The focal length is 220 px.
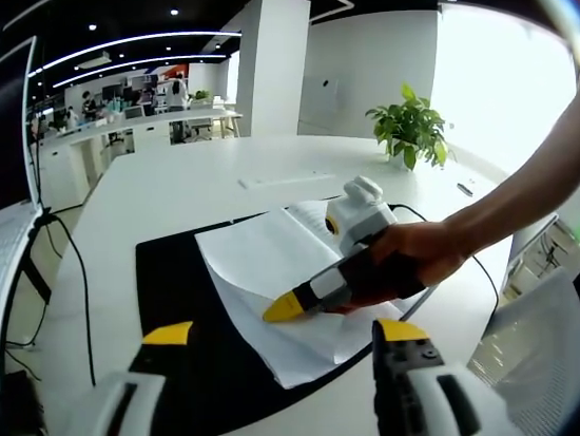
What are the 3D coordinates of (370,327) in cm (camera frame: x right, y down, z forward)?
(9.8, 13.1, 23.2)

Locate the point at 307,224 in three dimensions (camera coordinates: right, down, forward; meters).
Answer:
(0.031, 0.011, 0.402)

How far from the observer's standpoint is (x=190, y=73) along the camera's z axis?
5.337m

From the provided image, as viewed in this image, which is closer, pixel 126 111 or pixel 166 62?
pixel 126 111

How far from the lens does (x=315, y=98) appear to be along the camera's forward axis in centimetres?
320.9

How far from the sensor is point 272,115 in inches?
108.91

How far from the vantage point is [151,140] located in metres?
1.834

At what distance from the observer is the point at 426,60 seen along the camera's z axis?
1715mm

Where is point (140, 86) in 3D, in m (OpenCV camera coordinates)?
(-3.146, -2.841, 3.314)

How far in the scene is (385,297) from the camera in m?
0.224

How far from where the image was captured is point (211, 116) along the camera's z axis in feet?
7.051

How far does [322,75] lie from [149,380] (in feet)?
12.551

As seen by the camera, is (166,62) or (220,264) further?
(166,62)

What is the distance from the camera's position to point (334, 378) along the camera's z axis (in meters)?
0.180

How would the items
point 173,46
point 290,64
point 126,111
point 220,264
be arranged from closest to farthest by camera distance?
point 220,264 < point 290,64 < point 126,111 < point 173,46

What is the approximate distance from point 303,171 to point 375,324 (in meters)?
0.616

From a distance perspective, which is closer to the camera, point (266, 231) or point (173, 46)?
point (266, 231)

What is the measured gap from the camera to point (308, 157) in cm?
83.2

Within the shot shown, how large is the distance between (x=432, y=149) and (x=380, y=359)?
1012 millimetres

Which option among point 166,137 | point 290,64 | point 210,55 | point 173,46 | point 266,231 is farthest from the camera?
point 210,55

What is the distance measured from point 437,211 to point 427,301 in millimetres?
385

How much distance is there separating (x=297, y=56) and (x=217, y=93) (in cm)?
473.3

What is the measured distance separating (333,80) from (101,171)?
12.089 feet
